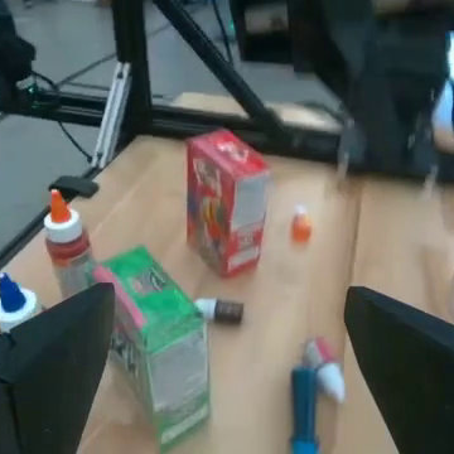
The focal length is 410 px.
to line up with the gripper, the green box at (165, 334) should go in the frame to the right.
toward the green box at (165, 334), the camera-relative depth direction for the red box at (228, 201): closer
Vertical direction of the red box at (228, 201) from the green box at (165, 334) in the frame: up
